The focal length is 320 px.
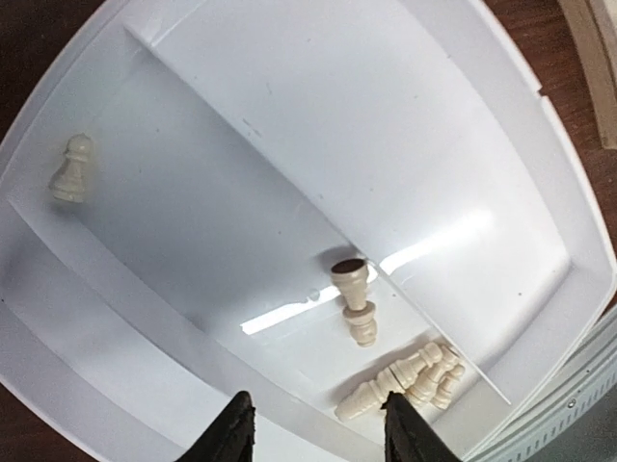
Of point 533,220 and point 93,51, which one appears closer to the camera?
point 93,51

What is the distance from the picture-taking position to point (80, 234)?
115 millimetres

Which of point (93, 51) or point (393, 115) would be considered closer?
point (93, 51)

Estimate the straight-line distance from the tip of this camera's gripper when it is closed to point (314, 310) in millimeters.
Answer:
59

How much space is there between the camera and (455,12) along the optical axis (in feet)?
0.339

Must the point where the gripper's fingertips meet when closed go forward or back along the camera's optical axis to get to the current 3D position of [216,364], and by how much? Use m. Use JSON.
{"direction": "forward", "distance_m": 0.037}

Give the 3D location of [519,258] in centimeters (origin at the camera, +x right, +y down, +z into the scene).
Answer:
(11.7, 1.0, 16.3)

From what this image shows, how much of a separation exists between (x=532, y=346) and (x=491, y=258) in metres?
0.070

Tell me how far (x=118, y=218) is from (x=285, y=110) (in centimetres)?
8.7

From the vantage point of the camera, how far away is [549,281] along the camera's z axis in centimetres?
17.3

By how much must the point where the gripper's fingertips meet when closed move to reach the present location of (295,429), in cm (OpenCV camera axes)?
(-1.1, 3.6, 4.2)

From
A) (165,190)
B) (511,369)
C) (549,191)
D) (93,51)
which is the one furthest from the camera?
(511,369)

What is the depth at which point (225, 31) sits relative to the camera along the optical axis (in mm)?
114

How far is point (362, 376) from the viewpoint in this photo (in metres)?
0.161

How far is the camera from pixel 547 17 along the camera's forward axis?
0.136 meters

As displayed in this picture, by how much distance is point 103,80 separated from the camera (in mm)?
99

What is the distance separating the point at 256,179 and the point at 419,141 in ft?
0.245

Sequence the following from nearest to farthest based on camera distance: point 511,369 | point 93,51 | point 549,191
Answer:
point 93,51 → point 549,191 → point 511,369

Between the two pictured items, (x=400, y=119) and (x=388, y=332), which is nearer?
(x=400, y=119)

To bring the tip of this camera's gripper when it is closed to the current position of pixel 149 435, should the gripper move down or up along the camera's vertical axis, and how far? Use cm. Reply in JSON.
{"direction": "down", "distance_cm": 5.8}

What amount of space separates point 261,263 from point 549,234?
170 millimetres

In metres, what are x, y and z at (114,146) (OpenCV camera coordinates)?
(-0.088, -0.041, 0.118)

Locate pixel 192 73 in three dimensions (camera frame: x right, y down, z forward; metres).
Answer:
(-0.052, -0.070, 0.117)

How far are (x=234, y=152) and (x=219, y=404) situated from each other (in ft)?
0.418

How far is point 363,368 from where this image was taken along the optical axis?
6.30 inches

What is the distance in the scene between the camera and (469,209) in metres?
0.151
